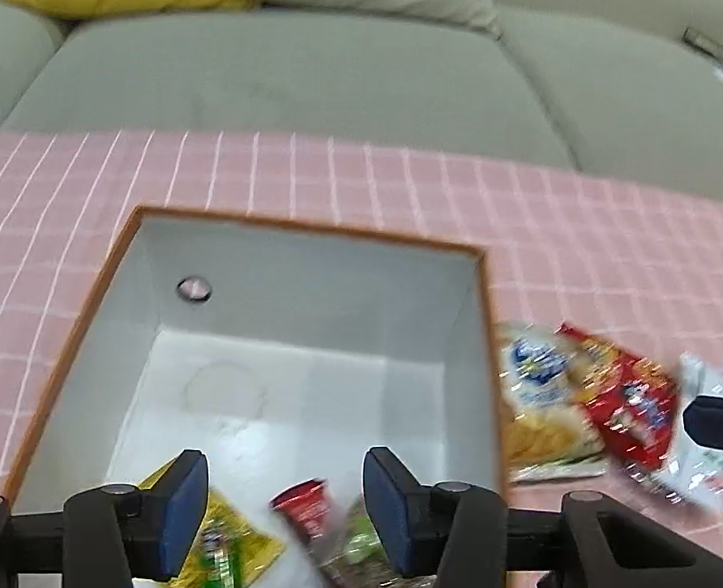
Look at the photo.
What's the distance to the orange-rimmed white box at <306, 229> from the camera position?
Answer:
roughly 13.6 in
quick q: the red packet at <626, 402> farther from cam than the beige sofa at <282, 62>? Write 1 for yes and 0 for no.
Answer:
0
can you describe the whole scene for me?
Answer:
an open white box with a brown rim sits on a pink checked cloth, with a few shiny packets inside it and more lying to its right. a pale sofa is in the background. dark gripper fingers reach in from the bottom of the view.
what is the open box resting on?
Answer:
the open box is on a pink checked cloth.
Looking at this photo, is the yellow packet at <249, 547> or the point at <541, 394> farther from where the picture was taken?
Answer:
the point at <541, 394>
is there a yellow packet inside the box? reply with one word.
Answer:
yes
